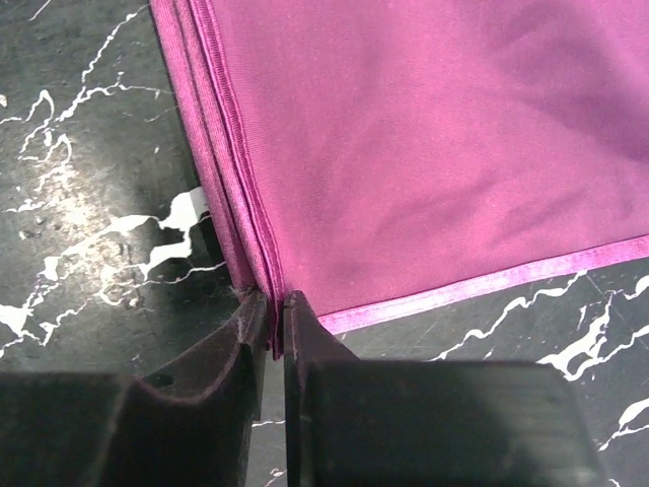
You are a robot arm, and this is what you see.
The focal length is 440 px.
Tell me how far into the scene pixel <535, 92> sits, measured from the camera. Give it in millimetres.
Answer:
172 millimetres
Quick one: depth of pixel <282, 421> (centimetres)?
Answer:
17.2 centimetres
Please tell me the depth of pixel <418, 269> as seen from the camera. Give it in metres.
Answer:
0.175 metres
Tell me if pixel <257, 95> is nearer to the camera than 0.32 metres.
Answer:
yes
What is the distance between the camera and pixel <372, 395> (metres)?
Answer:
0.032 metres
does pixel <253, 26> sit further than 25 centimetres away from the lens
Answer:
no
